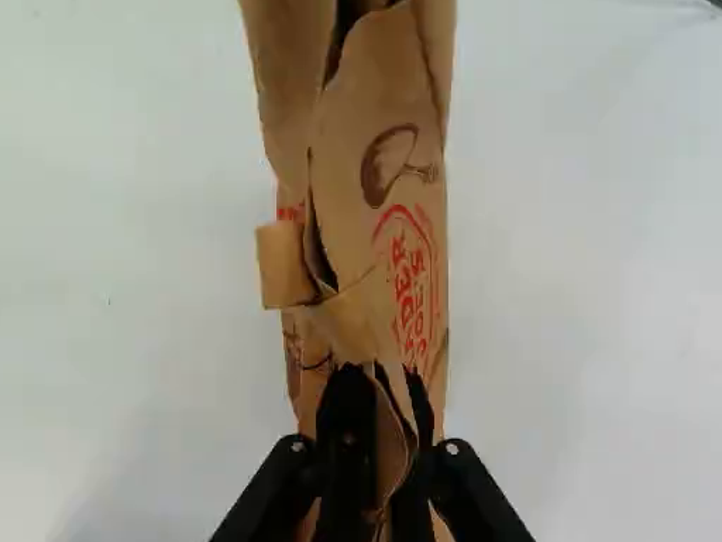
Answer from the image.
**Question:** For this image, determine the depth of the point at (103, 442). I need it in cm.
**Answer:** Its depth is about 46.4 centimeters.

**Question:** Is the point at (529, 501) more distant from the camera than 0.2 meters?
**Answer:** Yes.

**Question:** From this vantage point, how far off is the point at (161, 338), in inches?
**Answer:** Estimated at 18.4 inches.

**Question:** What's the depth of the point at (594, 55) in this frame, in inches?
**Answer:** Depth: 19.6 inches.

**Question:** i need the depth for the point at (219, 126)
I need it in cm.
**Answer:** About 46.4 centimeters.

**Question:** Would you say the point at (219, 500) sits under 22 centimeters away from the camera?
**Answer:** No.

